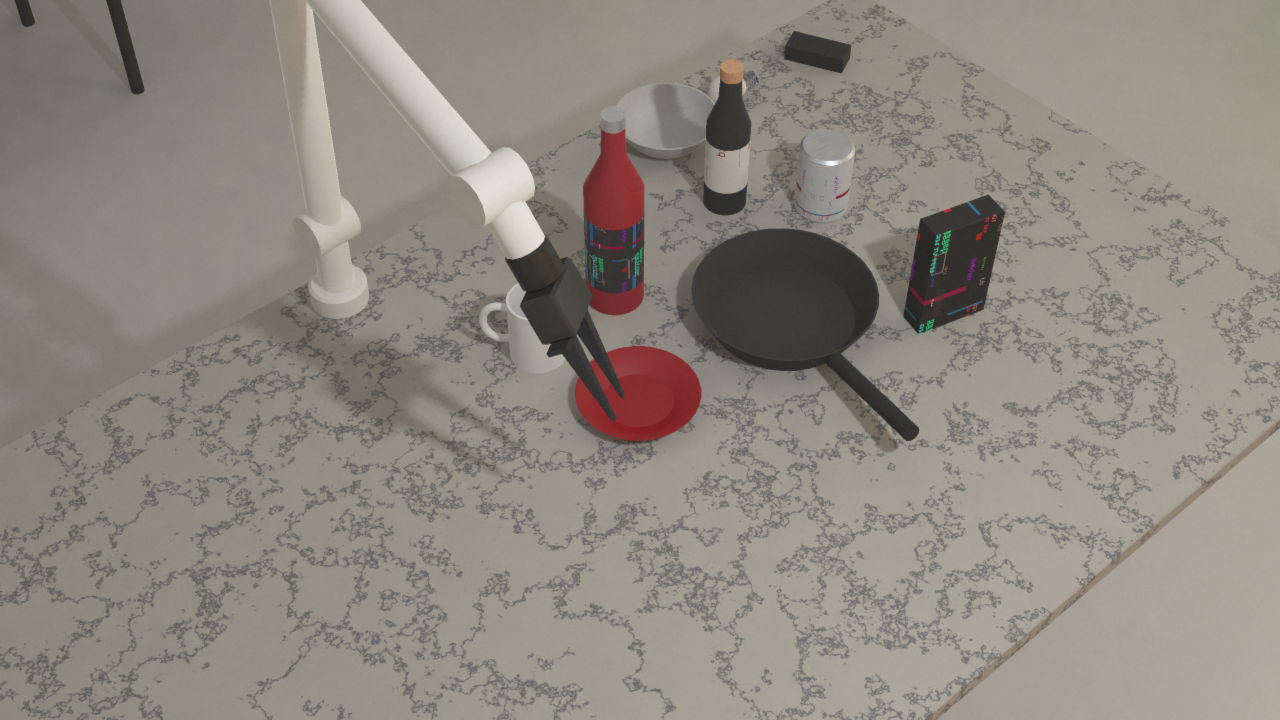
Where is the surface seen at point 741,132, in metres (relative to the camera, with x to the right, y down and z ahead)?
(0.134, -0.300, 2.187)

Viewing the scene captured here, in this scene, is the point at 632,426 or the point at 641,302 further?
the point at 641,302

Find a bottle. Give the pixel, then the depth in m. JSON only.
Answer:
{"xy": [727, 145], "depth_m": 2.196}

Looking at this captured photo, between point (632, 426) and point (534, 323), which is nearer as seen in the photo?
point (534, 323)

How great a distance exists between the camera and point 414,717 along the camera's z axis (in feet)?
5.75

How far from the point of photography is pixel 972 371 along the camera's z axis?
2.09 metres

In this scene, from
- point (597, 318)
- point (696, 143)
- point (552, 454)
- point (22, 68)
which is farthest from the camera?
point (22, 68)

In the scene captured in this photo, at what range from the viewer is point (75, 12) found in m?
3.75

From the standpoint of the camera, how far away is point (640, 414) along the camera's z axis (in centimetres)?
203.5

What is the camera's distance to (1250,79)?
3.60 m

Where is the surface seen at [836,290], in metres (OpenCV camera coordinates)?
(0.258, -0.091, 2.183)

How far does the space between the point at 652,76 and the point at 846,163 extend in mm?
1458

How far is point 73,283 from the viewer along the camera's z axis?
124.39 inches

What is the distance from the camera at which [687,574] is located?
1.88 m

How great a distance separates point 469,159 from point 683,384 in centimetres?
55.6

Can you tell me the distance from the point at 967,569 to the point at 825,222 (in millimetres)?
588

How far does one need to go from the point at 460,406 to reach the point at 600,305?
236 millimetres

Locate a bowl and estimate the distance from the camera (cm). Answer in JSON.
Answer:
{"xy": [666, 119], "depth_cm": 241.8}

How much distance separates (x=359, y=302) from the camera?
2.14m
